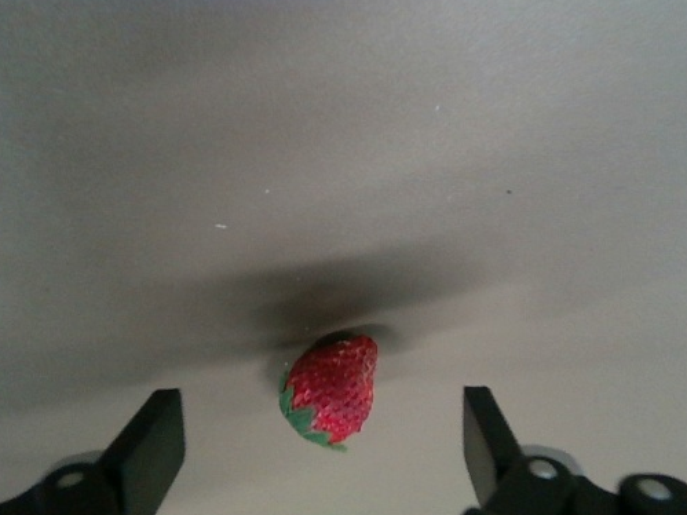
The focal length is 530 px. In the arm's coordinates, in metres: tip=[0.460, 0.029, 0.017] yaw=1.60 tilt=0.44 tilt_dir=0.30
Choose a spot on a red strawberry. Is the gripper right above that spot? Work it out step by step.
Red strawberry: at (325, 398)
Where the gripper would land: (322, 387)
Gap right in the image ~ 0.001 m
Gap up in the image ~ -0.002 m
Image right, in the arm's axes = (cos(yaw), sin(yaw)) = (cos(1.60), sin(1.60)) = (-0.029, 1.000)
Image up, in the arm's axes = (-sin(yaw), cos(yaw)) = (-1.000, -0.029)
Move = gap right * image right + gap up * image up = 0.001 * (-0.029, 1.000) + (-0.002) * (-1.000, -0.029) = (0.002, 0.001) m
New position = tip + move = (0.460, 0.029) + (0.002, 0.001) = (0.462, 0.030) m
Distance to move = sqrt(0.002**2 + 0.001**2) = 0.002 m
Lined up (within 0.02 m)? 0.002 < 0.02, so yes
